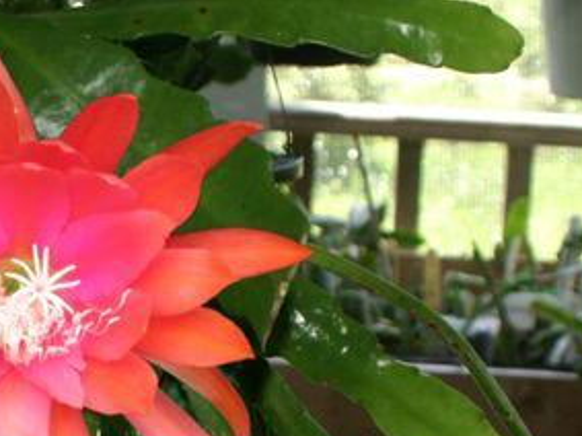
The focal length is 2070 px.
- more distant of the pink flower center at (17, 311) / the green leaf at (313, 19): The green leaf
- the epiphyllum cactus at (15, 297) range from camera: 56.7 centimeters
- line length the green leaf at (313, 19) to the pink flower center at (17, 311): 18.3 centimeters
